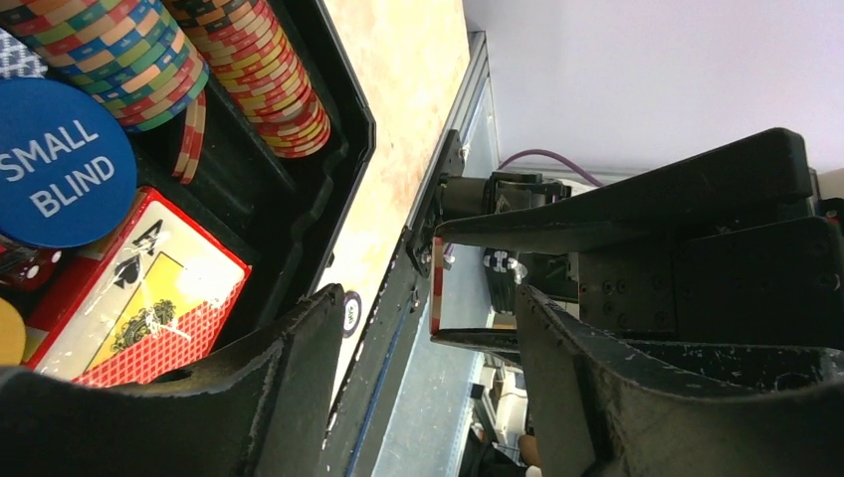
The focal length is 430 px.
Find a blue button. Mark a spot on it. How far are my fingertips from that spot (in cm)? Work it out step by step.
Where the fingertips would meet: pixel (429, 294), depth ≈ 14.9 cm
Blue button: pixel (69, 171), depth ≈ 12.7 cm
Forward = object depth − fingertip depth = 12.7 − 14.9 = -2.2 cm
Right of the fingertips ≈ -10.7 cm
Down from the fingertips ≈ -3.9 cm
Total distance = √(forward² + right² + down²) = √((-2.2)² + (-10.7)² + (-3.9)²) = 11.6 cm
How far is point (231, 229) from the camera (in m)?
0.22
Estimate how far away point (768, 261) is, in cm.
13.7
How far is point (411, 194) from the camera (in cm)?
47.3
